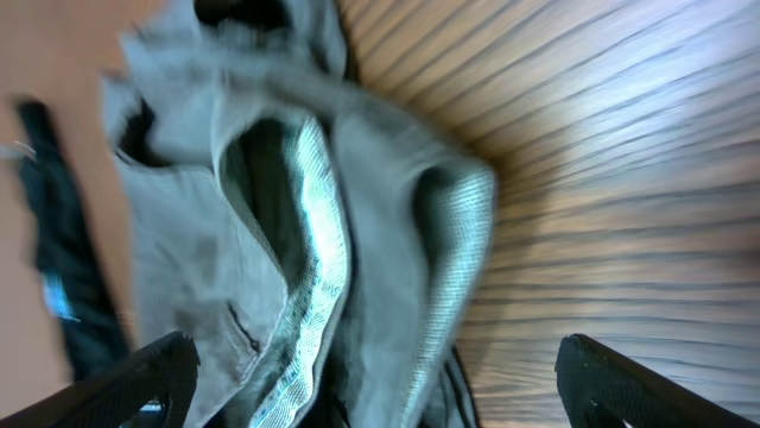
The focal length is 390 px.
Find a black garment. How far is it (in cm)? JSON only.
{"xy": [77, 297], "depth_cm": 50.1}
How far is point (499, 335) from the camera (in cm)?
15.6
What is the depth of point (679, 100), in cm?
10.6
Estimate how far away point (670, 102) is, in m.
0.107
